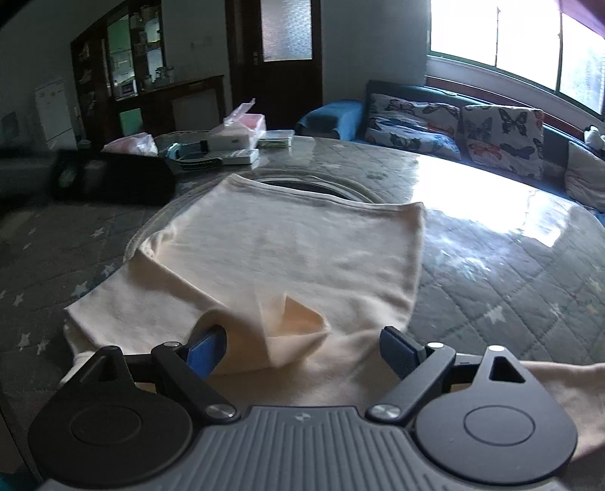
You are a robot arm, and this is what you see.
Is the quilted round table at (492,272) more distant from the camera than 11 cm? yes
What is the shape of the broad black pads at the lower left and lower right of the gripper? The pads are round and disc-like.
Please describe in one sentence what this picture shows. A black gripper is positioned before a cream cloth spread on a table with a grey, star-patterned quilted covering, with a blue sofa, patterned cushions and a bright window in the background.
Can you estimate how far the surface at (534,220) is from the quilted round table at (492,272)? about 19.6 cm
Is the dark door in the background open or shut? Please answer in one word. Shut
